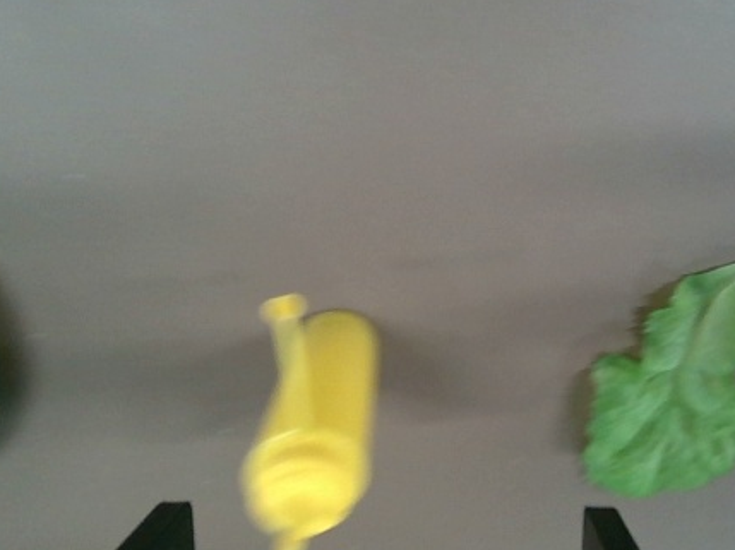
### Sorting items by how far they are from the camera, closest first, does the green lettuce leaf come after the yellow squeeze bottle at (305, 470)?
yes

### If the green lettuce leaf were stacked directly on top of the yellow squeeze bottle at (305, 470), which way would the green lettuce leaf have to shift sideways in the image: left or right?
left

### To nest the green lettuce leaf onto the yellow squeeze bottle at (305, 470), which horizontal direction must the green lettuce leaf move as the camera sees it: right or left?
left

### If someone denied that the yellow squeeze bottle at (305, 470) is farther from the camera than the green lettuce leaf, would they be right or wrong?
right

